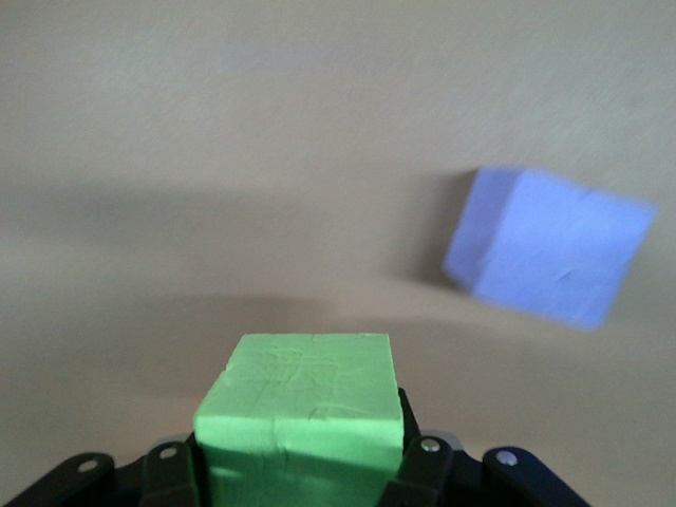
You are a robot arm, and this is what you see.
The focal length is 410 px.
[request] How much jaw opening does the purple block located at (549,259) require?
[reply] That'd be about 8.0cm.
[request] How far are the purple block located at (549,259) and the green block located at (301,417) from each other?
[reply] ~12.9cm
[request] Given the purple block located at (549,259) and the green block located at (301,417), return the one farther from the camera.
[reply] The purple block, I'd say.
